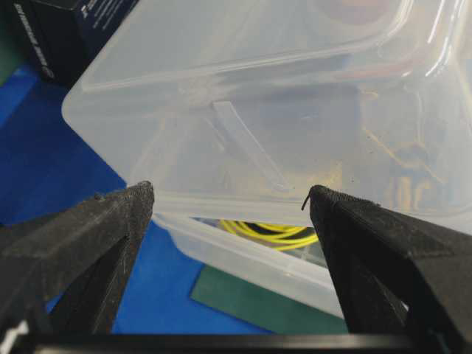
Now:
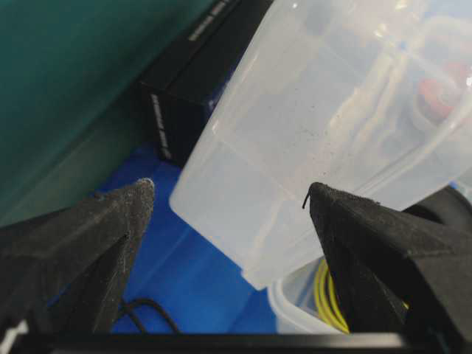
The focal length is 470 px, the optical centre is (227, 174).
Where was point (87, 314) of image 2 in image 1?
on the gripper
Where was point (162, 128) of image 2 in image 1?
[36, 43]
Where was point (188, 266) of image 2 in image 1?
[83, 191]
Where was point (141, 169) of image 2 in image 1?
[24, 92]
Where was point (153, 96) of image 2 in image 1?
[16, 5]
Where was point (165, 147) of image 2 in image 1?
[45, 65]
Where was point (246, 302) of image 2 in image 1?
hidden
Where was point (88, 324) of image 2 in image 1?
on the gripper
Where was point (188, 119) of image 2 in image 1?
[61, 30]
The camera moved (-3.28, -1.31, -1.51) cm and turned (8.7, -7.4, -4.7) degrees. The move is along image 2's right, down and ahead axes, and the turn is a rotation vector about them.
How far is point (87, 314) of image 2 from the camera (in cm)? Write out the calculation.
Same point in image 1: it moves with the camera, so can't triangulate
Depth ≈ 12.5 cm
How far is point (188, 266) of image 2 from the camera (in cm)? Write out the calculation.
Same point in image 1: (83, 191)
Lens distortion: small
With the camera's turn undone = (83, 191) rotated by (-8.7, 7.4, 4.7) degrees = (142, 252)
Disparity in x = 142 − 188 = -46 px
Pixels from centre = 142 − 227 = -85 px
Depth = (focal length × move right − pixels from centre × move ahead) / disparity = (470 × (-3.28) − (-85) × (-1.51)) / (-46) = (-1541.6 − 128.35) / (-46) = -1669.95 / (-46) = 36.3 cm
